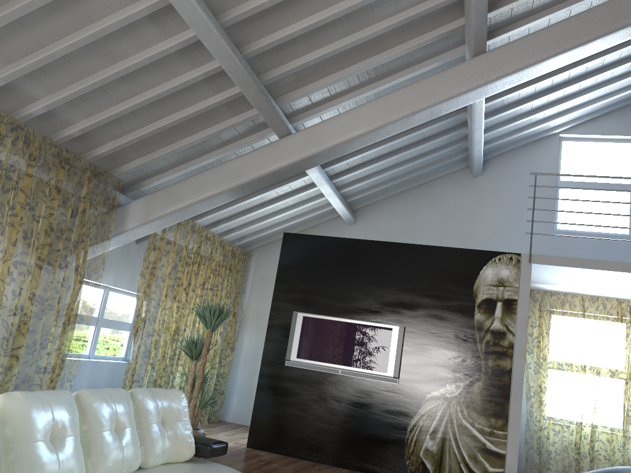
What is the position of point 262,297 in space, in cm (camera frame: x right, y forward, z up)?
(-83, 857, -96)

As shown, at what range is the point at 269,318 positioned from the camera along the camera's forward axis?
6684 millimetres

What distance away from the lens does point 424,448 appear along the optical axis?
19.1 feet

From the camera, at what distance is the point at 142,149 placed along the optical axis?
17.8ft

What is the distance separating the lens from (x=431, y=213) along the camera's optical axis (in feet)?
26.8

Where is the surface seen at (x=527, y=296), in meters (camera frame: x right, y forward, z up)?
(2.30, 5.93, -0.65)

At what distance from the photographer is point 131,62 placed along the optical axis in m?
4.20

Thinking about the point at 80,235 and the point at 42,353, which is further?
the point at 80,235

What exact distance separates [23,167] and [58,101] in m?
4.26

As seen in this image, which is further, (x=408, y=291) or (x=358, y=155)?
(x=358, y=155)

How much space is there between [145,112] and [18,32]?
1.31 metres

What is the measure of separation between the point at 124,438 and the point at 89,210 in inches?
322

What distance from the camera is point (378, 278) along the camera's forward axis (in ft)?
21.1

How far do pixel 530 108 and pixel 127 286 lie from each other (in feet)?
18.9

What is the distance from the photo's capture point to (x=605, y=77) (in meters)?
6.91

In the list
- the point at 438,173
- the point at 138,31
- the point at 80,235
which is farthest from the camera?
the point at 80,235

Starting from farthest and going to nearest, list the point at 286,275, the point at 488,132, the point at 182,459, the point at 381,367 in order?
the point at 488,132 → the point at 286,275 → the point at 381,367 → the point at 182,459

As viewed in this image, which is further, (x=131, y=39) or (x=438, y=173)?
(x=438, y=173)

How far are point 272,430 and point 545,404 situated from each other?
306 inches

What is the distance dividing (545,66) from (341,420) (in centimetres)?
422

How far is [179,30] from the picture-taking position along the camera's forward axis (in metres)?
4.11

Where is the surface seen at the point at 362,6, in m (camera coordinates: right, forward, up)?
(0.37, 4.35, 1.83)

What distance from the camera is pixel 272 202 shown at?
24.3 feet
